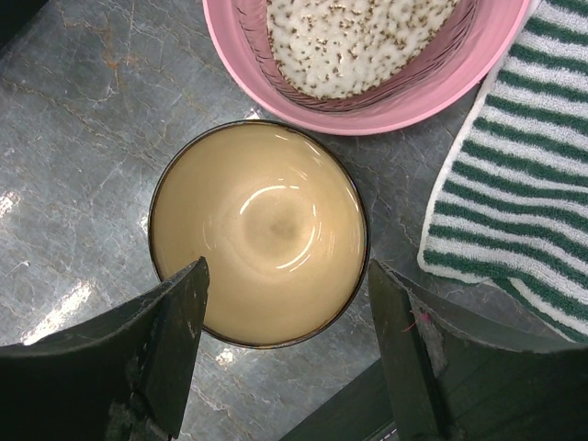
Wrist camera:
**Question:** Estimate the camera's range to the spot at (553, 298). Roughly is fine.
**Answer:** In this image, the depth of the spot at (553, 298) is roughly 20cm.

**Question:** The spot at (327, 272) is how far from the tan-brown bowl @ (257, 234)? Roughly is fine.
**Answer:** The estimated distance from the spot at (327, 272) to the tan-brown bowl @ (257, 234) is 6cm.

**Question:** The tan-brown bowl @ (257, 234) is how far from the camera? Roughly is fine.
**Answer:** From where the picture was taken, the tan-brown bowl @ (257, 234) is about 26cm away.

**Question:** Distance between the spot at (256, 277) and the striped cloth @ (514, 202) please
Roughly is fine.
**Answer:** The distance separating the spot at (256, 277) and the striped cloth @ (514, 202) is roughly 17cm.

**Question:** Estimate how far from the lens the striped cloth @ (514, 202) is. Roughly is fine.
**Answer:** From the lens, the striped cloth @ (514, 202) is about 22cm away.

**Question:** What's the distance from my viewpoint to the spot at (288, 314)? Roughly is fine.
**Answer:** The distance from the camera to the spot at (288, 314) is 22cm.

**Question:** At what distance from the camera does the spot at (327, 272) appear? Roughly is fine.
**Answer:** The spot at (327, 272) appears at a camera distance of 22cm.

